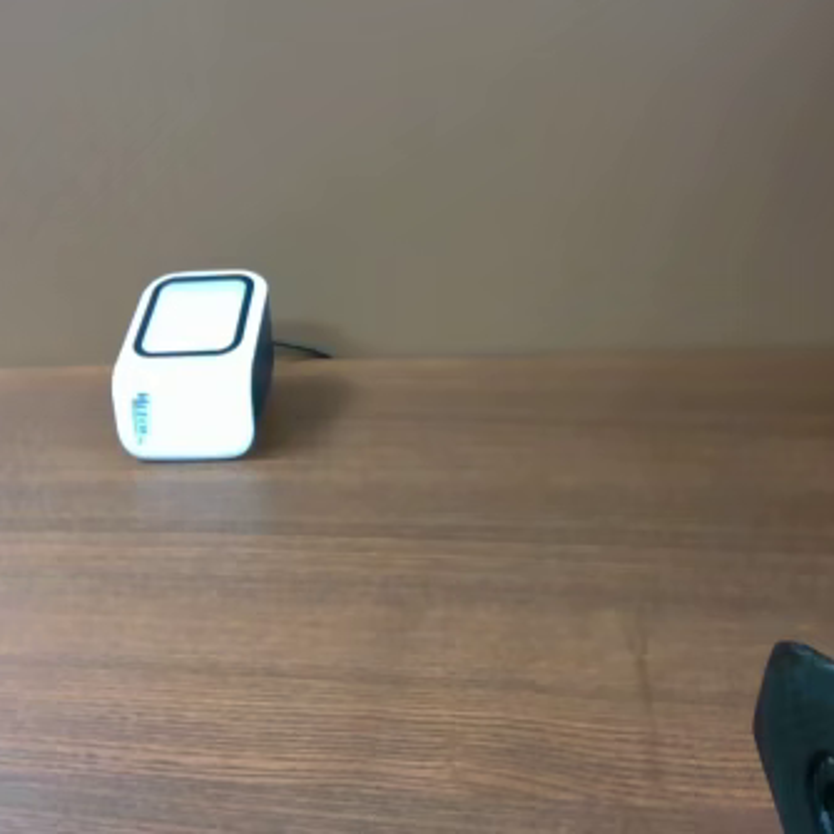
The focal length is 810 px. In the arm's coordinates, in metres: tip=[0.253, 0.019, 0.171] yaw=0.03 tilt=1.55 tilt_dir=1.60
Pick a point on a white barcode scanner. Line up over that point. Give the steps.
White barcode scanner: pixel (190, 377)
Spot straight below the gripper: below the picture
Gap right in the picture ≈ -0.120 m
Gap up in the picture ≈ 0.377 m
Picture right, in the arm's axes = (cos(yaw), sin(yaw)) = (cos(0.03), sin(0.03)) = (1.000, 0.030)
Picture up, in the arm's axes = (-sin(yaw), cos(yaw)) = (-0.030, 1.000)
Move = gap right × picture right + gap up × picture up = -0.120 × (1.000, 0.030) + 0.377 × (-0.030, 1.000) = (-0.131, 0.373) m
Goal = tip + move = (0.253, 0.019) + (-0.131, 0.373) = (0.122, 0.392) m
Length of the move = √((-0.131)² + 0.373²) = 0.395 m
Lined up before moving (within 0.02 m)? 0.395 ≥ 0.02, so no
